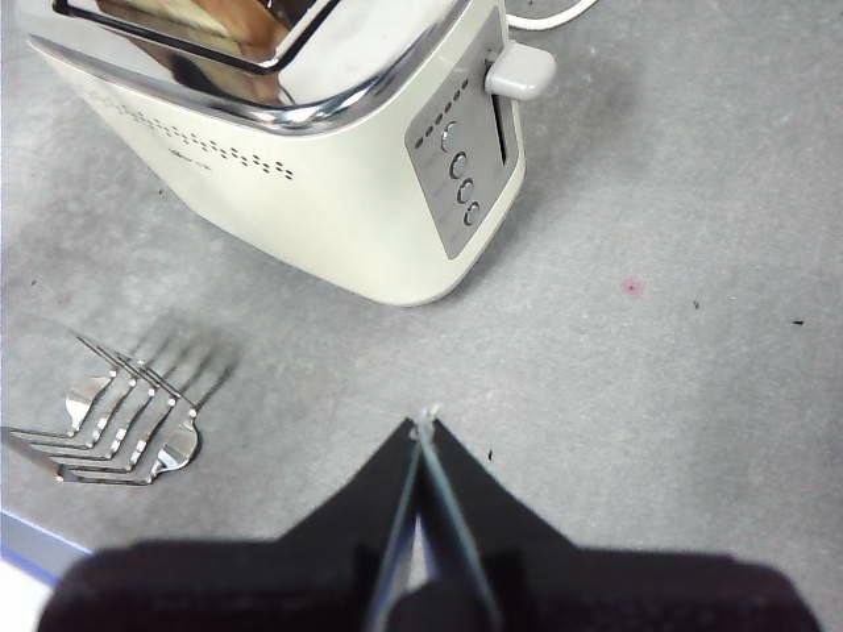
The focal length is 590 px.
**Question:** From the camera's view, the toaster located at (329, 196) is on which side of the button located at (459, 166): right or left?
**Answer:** Left.

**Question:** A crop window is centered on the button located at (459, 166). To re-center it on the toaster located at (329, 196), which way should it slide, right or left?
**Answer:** Left.

